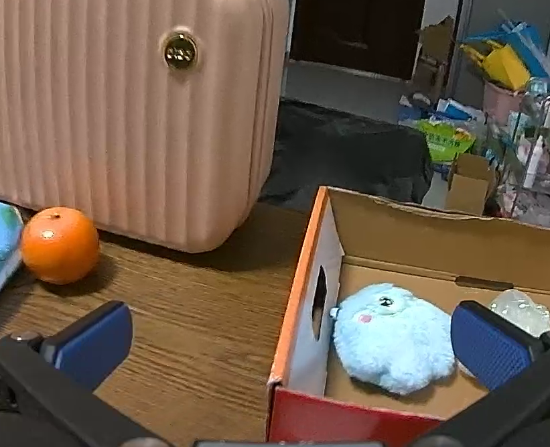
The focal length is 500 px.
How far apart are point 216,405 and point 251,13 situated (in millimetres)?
264

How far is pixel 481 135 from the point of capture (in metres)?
2.451

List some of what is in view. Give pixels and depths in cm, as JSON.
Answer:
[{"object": "pale translucent squishy ball", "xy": [524, 310], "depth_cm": 30.8}, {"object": "open cardboard box", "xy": [509, 234], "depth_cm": 40.6}, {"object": "orange", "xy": [59, 245], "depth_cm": 35.5}, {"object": "fluffy light-blue plush toy", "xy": [393, 334], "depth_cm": 31.7}, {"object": "pink ribbed case", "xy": [108, 100], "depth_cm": 36.4}]

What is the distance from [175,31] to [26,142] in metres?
0.183

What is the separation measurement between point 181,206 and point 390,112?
3440mm

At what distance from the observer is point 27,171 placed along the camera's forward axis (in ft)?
1.376

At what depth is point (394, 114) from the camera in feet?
11.643

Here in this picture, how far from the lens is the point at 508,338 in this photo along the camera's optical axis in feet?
0.358

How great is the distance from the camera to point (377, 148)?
1.146 meters

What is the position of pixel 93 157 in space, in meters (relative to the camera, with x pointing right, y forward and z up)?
(-0.150, 0.393, 0.052)

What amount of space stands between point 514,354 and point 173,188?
0.319m

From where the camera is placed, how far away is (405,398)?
1.013 feet

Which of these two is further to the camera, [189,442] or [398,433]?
[189,442]

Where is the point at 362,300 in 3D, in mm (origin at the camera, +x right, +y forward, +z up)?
(60, 341, -54)

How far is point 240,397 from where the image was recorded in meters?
0.308

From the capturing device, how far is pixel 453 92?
108.36 inches

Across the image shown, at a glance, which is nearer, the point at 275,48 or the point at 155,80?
the point at 155,80
